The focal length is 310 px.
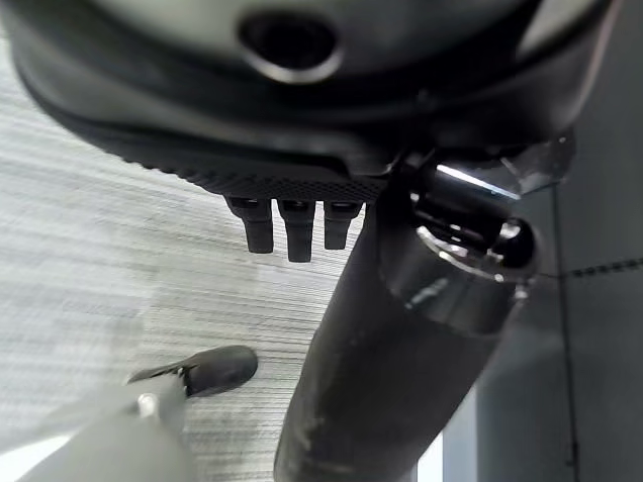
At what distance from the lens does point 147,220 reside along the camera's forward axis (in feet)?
1.862

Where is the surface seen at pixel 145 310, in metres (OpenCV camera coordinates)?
(-0.302, 0.120, 0.536)

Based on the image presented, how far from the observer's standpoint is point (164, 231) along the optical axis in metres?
0.572

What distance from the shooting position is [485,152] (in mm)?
65

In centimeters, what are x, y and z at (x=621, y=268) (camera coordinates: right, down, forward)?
(54.5, 4.9, 52.7)

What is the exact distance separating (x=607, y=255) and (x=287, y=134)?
0.741 m

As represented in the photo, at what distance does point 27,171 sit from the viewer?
53.0 cm

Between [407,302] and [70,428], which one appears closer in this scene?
[407,302]

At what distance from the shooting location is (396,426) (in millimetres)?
88

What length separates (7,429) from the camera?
0.450m

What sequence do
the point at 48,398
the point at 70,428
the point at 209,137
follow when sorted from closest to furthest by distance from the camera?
1. the point at 209,137
2. the point at 70,428
3. the point at 48,398

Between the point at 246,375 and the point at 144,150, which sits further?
the point at 246,375

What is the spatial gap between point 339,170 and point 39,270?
2.073 feet

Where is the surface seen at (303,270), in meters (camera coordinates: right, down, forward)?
(-0.036, 0.061, 0.629)

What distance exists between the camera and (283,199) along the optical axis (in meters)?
0.090

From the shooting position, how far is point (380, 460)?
0.094 meters

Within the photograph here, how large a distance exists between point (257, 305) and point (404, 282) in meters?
0.547

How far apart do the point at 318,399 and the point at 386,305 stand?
46 millimetres

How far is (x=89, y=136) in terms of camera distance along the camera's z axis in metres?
0.065

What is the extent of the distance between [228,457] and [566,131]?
0.647 m

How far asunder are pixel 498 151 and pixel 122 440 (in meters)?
0.281

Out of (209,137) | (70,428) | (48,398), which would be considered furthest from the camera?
(48,398)
